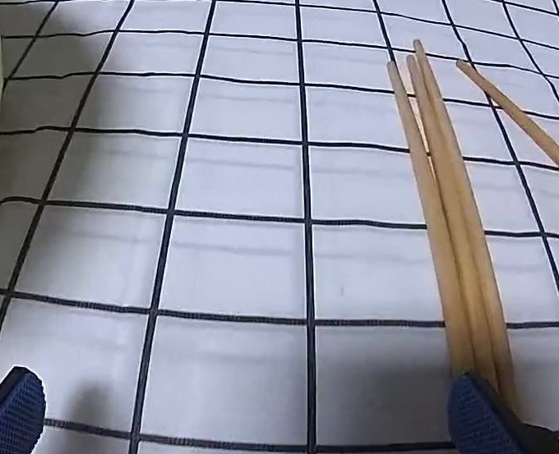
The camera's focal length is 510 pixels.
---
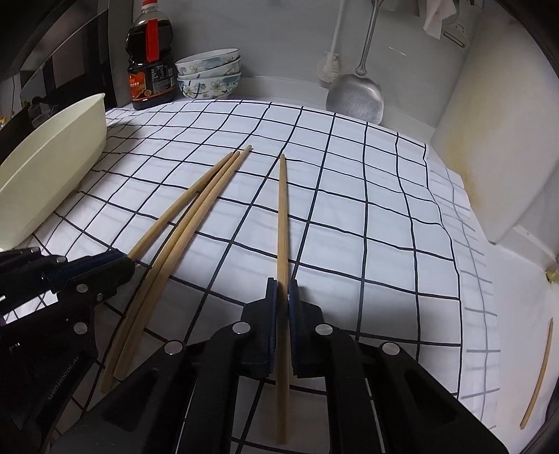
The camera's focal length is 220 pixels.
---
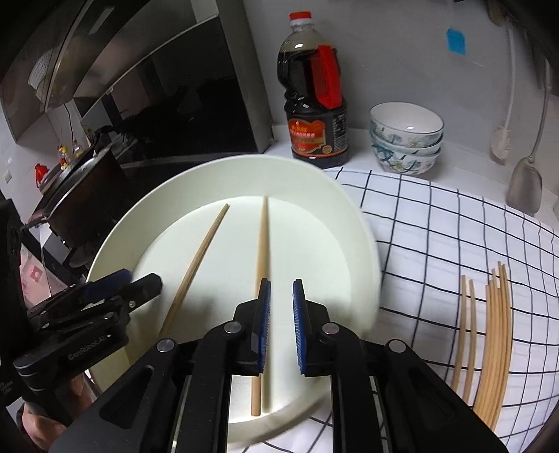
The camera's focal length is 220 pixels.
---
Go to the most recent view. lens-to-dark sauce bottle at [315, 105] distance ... 10.4 in
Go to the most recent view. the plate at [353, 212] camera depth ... 6.3 in
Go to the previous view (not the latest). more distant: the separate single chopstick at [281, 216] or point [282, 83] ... point [282, 83]
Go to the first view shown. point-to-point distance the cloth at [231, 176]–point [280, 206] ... 0.9 in
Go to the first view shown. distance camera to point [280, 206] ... 7.0 in
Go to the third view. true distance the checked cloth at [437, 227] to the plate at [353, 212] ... 6.1 in
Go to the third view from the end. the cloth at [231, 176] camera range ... 7.3 in
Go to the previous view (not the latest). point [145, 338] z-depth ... 3.8 in
